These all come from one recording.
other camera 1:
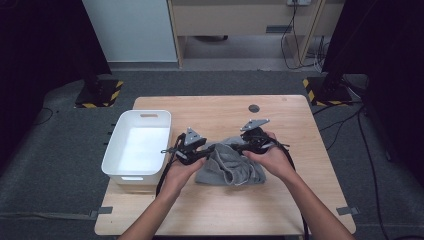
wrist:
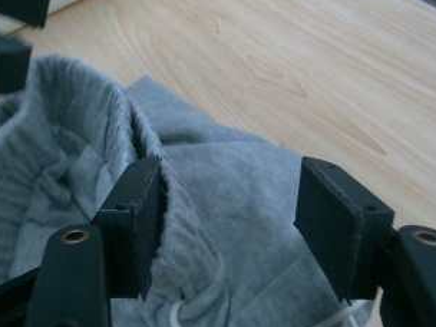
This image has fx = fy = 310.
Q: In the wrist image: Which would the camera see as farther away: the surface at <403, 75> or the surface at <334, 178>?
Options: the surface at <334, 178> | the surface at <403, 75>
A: the surface at <403, 75>
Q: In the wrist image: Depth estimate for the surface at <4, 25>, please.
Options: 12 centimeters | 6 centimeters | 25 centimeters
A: 25 centimeters
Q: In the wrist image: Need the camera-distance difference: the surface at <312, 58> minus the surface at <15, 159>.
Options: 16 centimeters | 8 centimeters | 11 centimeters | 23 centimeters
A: 11 centimeters
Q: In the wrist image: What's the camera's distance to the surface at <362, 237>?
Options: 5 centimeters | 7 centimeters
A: 7 centimeters
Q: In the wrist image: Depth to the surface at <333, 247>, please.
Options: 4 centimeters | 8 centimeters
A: 8 centimeters
